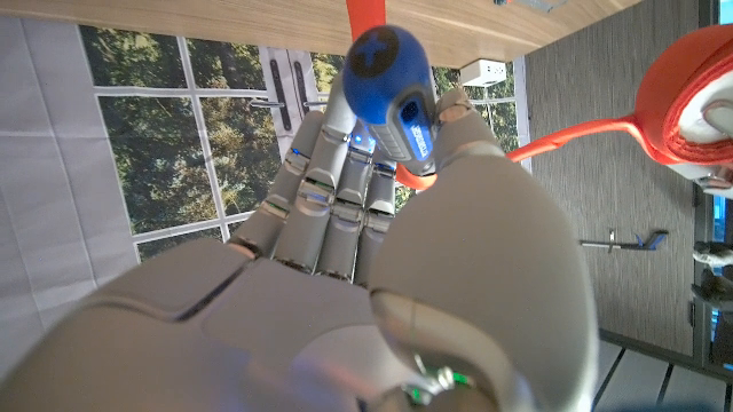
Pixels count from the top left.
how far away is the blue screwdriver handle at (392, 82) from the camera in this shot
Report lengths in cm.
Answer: About 8.3 cm
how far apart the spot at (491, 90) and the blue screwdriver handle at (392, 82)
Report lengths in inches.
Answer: About 38.2 in
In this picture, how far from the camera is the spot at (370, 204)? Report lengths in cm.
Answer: About 12.6 cm
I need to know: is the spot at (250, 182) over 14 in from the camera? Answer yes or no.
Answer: Yes
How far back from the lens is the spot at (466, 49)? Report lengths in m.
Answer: About 0.660 m
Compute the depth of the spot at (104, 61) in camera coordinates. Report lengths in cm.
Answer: About 36.0 cm
